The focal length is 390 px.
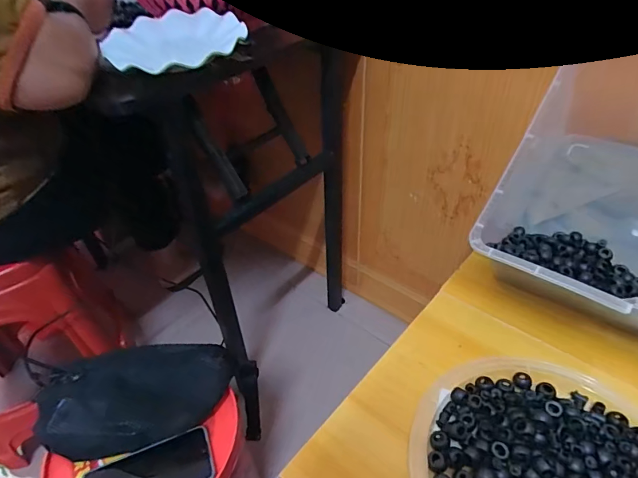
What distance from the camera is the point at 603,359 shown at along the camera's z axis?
0.45 metres

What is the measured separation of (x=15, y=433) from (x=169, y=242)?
0.59 m

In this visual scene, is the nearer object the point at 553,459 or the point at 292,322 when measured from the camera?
the point at 553,459

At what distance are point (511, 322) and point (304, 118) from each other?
1.661 feet

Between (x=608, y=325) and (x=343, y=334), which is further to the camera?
(x=343, y=334)

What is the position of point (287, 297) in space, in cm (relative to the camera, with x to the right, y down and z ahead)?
(-9.7, 17.6, 118.1)

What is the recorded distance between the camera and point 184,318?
121.8 cm

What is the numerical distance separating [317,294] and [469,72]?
736 mm

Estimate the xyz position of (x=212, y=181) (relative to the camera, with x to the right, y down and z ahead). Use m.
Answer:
(-0.178, -0.095, 0.651)

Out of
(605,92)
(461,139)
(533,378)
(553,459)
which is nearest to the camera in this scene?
(553,459)

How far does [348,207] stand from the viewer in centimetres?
100.5

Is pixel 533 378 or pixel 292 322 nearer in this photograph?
pixel 533 378

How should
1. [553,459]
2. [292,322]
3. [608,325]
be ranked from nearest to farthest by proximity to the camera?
[553,459] → [608,325] → [292,322]

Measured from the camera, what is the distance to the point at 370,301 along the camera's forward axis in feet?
3.81

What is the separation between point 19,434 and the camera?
804 mm

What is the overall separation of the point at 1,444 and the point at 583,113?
1236 mm

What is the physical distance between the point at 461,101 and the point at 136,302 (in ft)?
3.36

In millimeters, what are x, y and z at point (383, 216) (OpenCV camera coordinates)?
(154, -52, 956)

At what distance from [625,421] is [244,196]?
0.59m

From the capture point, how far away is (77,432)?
20.42 inches

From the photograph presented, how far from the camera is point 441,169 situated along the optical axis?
0.78 metres

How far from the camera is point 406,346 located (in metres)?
0.46

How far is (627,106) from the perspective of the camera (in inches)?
21.14
